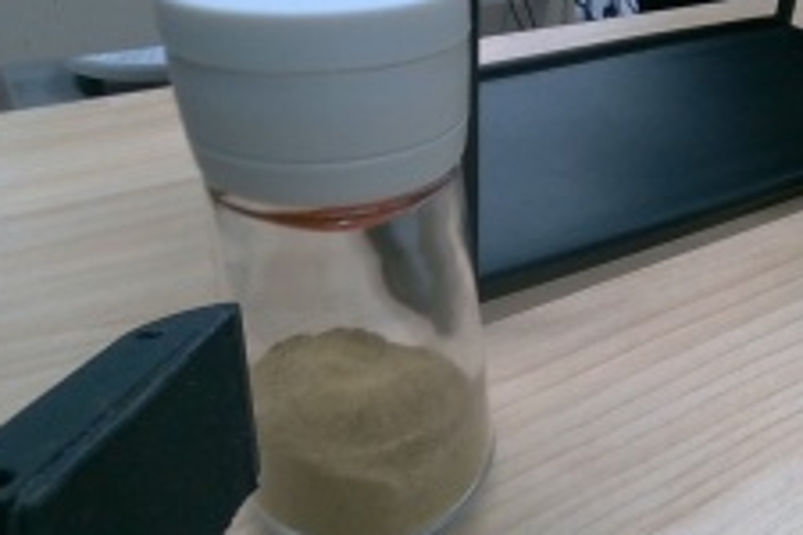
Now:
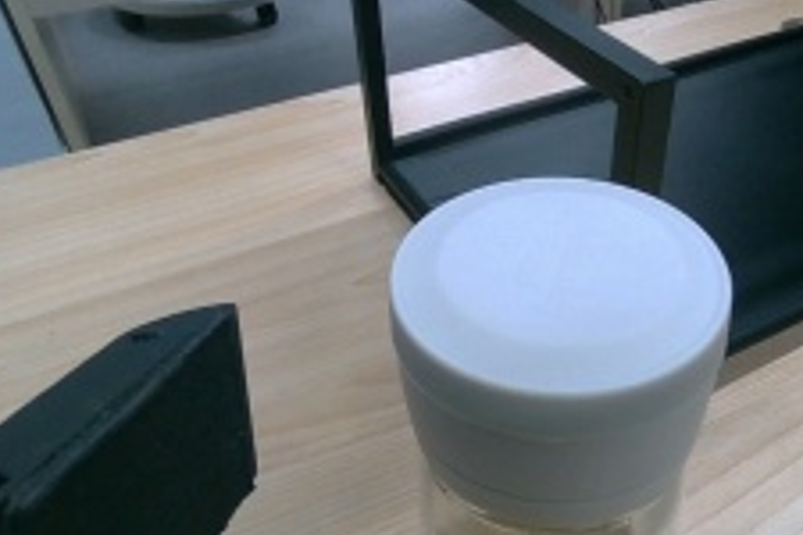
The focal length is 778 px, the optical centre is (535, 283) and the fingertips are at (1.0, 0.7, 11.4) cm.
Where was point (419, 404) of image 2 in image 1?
[181, 91]
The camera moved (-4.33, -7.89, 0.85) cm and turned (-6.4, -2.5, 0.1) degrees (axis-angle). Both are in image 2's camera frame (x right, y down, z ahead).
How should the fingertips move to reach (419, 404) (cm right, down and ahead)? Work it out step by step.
In image 1: (181, 91)
Lens distortion: small
Corrected for the turn = (181, 91) rotated by (6.4, 2.5, -0.1) degrees = (210, 1)
Parallax in y = 1 - 404 = -403 px
Pixels from centre = 1 - 283 = -282 px
Depth = (focal length * move down - pixels from centre * move ahead) / parallax = (778 * (-7.89) - (-282) * 0.85) / (-403) = (-6138.42 - (-239.7)) / (-403) = -5898.72 / (-403) = 14.6 cm
Right of the camera = (x - centre x) * depth / focal length = (419 - 535) * 14.6 / 778 = -2.2 cm
Down from the camera = (y - centre y) * depth / focal length = (404 - 283) * 14.6 / 778 = 2.3 cm
From the fingertips = (right, down, depth) - fingertips = (-2.2, 2.3, 14.6) - (1.0, 0.7, 11.4) = (-3.2, 1.6, 3.2) cm
Between the fingers? no
